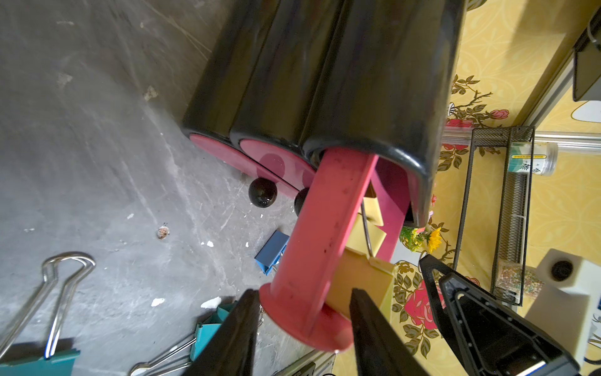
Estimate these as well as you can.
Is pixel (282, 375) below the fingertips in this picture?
Yes

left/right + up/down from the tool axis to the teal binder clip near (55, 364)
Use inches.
Left: 6.0 inches / down: 2.5 inches

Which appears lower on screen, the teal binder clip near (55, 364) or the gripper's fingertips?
The teal binder clip near (55, 364)

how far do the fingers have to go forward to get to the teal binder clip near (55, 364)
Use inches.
Approx. 0.2 inches

